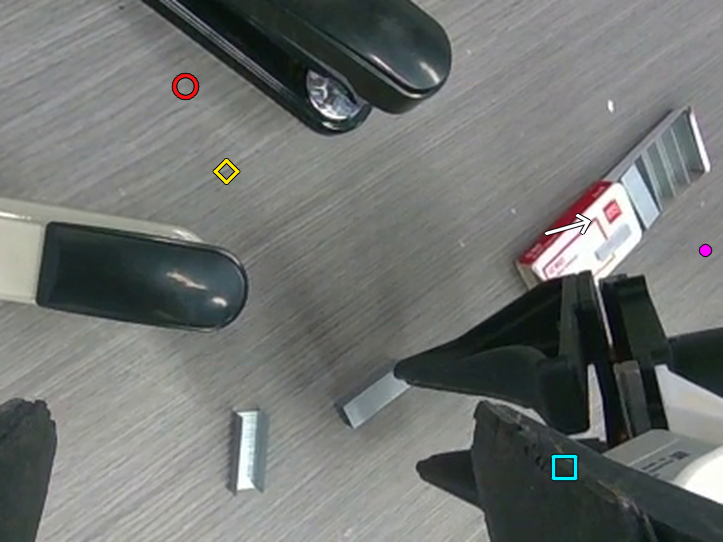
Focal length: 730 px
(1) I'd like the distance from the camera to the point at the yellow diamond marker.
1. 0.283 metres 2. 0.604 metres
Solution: 1
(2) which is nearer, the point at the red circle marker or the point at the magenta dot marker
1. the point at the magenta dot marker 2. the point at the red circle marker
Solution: 2
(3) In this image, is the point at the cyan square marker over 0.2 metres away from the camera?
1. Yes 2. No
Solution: 2
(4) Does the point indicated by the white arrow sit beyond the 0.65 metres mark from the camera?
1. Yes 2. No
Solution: 2
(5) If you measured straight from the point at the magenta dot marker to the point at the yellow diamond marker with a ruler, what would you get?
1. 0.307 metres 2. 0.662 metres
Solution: 1
